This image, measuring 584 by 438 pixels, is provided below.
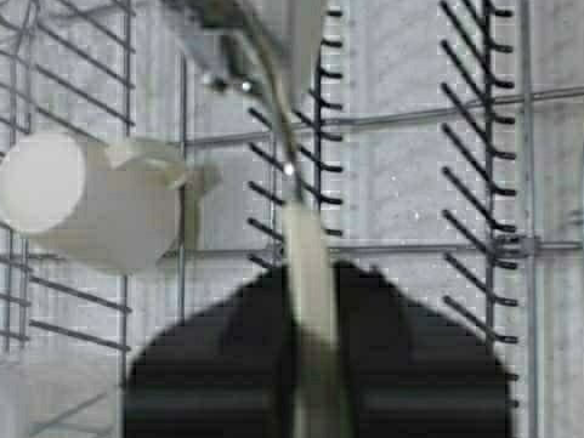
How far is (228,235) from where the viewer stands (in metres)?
0.485

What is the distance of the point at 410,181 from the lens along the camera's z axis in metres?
0.420

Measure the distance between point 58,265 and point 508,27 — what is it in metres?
0.327

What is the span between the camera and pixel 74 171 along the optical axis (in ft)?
1.355

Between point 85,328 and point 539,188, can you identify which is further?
point 85,328

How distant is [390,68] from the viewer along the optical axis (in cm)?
43.4

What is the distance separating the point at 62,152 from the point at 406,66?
7.21 inches

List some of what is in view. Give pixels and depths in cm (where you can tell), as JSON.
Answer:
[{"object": "white cup", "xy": [79, 198], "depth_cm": 41.2}, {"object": "cream handle", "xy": [315, 340]}]

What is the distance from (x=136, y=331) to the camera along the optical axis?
519 mm

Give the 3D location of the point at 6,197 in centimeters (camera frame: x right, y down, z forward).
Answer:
(-14.8, -1.1, 42.5)

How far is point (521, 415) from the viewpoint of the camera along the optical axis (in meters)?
0.375

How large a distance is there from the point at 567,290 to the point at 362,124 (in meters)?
0.141

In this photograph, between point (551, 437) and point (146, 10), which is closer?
point (551, 437)

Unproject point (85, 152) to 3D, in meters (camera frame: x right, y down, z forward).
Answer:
(-0.104, -0.034, 0.415)

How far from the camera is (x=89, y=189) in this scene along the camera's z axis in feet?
1.361

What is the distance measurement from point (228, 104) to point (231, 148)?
0.086 ft

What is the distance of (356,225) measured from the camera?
0.437 metres
